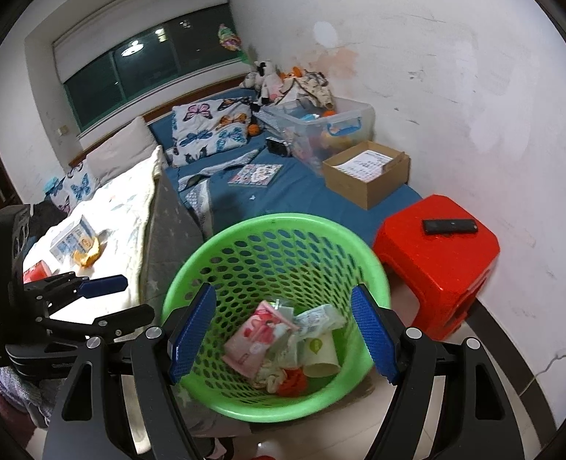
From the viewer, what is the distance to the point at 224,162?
1252 mm

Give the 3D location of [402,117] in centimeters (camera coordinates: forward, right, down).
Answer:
(65.0, 42.2, -40.0)

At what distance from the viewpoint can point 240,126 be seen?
1.431 meters

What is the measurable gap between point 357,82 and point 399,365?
1.004 meters

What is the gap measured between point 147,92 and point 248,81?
1249 mm

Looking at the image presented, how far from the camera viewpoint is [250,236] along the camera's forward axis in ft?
1.137

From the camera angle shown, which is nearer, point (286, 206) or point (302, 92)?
point (286, 206)

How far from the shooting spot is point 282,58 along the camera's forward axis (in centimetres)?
122.7

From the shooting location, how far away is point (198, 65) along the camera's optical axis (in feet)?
5.999

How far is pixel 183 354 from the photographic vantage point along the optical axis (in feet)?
0.226

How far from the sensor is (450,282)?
1.191ft

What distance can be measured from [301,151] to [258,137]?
66.0 cm

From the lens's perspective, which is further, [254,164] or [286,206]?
[254,164]

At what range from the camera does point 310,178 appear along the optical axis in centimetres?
89.8

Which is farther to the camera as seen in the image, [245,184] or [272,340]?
[245,184]

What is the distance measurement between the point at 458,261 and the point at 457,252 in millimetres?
24

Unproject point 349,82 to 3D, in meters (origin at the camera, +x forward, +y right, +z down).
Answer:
(0.808, 0.291, -0.648)

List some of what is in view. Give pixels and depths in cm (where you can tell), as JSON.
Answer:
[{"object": "blue bed sheet", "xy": [300, 197], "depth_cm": 82.2}, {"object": "booklet", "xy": [256, 175], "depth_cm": 100.3}, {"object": "orange scrap", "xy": [89, 254]}, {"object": "pink packet", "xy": [252, 336], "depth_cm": 32.6}, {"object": "clear storage bin", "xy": [322, 127]}, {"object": "paper cup", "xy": [320, 353], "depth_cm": 33.7}]
